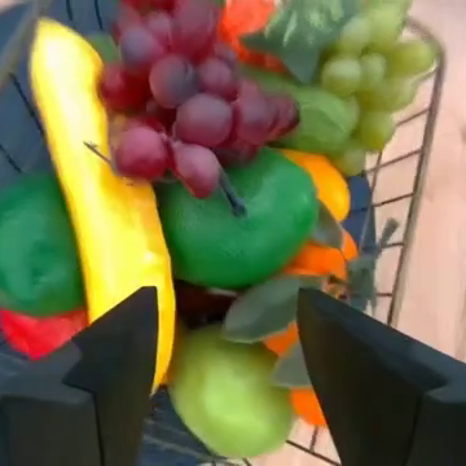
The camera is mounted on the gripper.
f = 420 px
With the gripper as reference, the yellow banana @ <95, 194> sits to the left.
In end-effector coordinates, the vertical delta from the gripper's pointing axis to the red grapes @ <185, 102> is 4.9 cm up.
For the fingers to line up with the red grapes @ <185, 102>, the hand should shift 1.1 cm left.
From the lens, the red grapes @ <185, 102> are about 14.2 cm away.
Measured along the approach axis, the fingertips are short of the yellow banana @ <95, 194> by 6.2 cm.
Compared with the jaws, the round green fruit @ <23, 246> is off to the left.
